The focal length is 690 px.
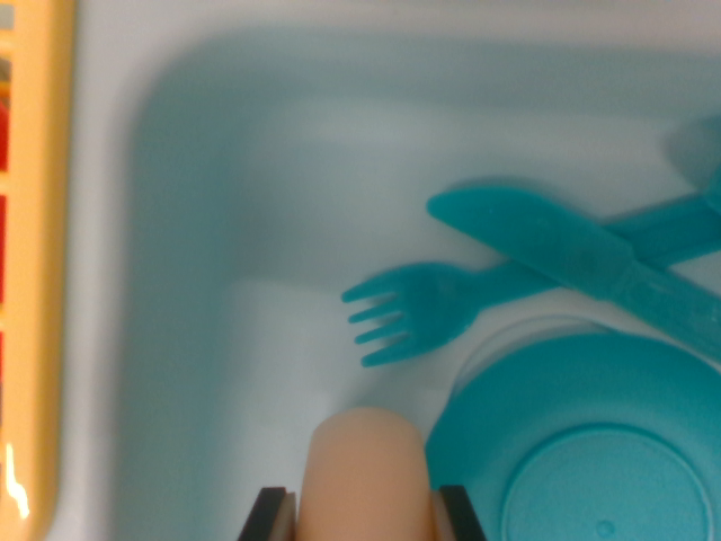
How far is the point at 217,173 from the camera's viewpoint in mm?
168

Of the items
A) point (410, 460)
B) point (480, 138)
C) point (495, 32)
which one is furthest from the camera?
point (480, 138)

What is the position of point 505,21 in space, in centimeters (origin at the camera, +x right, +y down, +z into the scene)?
(2.5, -4.5, 12.2)

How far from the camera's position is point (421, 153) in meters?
0.18

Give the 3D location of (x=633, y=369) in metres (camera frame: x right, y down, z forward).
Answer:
(0.070, 0.024, 0.182)

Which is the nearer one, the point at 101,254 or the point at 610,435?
the point at 101,254

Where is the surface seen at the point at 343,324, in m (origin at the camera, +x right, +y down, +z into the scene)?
(-0.006, 0.013, 0.189)

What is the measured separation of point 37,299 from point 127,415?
0.03m

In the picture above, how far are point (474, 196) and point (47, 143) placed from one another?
0.10 meters

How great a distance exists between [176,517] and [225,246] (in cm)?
6.9

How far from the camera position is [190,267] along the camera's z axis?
0.16 metres

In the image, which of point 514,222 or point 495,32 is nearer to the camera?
point 495,32

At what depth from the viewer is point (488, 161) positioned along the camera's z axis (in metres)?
0.18

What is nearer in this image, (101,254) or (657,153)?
(101,254)

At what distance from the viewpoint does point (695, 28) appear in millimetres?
120

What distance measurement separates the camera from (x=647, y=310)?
182 mm

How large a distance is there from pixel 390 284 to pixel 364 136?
0.04 metres

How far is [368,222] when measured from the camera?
0.19 metres

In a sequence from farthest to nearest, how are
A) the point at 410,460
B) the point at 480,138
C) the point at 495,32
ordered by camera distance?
1. the point at 480,138
2. the point at 410,460
3. the point at 495,32

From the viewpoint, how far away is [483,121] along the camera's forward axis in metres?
0.18

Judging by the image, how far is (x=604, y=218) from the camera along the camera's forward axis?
18.5 centimetres

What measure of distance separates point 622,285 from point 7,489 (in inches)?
5.83
